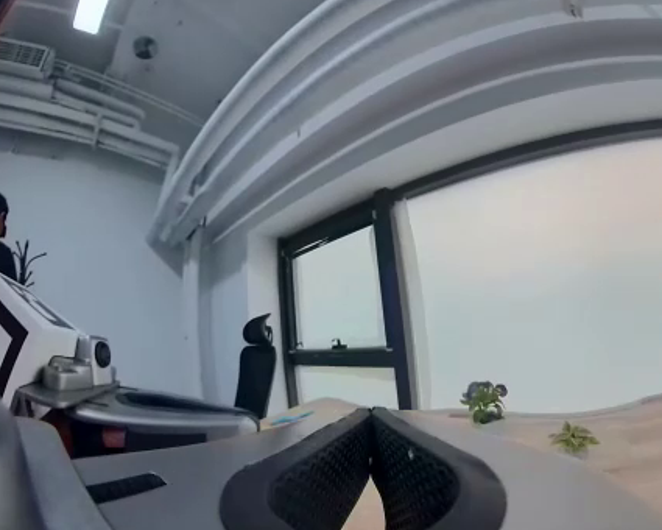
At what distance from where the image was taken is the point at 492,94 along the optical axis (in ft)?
2.25

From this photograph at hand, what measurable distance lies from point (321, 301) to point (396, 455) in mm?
1459

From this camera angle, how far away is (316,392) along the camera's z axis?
142.0cm

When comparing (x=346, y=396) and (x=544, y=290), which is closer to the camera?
(x=544, y=290)

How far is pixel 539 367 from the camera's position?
0.68 m

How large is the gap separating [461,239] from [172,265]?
237.9 cm

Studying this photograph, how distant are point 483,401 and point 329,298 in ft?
3.70

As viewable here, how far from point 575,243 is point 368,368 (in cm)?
117.2

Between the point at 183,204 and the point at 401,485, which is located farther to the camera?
the point at 183,204

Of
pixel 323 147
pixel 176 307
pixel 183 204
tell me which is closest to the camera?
pixel 323 147

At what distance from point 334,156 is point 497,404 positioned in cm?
125.2

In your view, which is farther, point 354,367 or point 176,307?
point 176,307

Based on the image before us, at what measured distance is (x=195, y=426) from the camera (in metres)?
0.10

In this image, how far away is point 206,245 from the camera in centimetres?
208.4

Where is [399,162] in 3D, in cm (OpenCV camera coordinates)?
(30.3, -48.0, 103.2)

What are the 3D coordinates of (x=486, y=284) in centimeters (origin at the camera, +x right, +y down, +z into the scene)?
(68.8, 7.3, 90.2)

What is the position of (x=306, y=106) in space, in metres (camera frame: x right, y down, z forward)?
(-0.123, -0.676, 0.943)

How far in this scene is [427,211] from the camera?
115.7cm

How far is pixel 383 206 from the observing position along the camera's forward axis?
1.23 meters

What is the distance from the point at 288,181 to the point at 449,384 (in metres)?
1.43

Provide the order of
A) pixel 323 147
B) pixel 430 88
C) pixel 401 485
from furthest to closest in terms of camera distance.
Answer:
1. pixel 323 147
2. pixel 430 88
3. pixel 401 485

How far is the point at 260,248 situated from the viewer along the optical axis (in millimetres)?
1699

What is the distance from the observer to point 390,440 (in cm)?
7.9
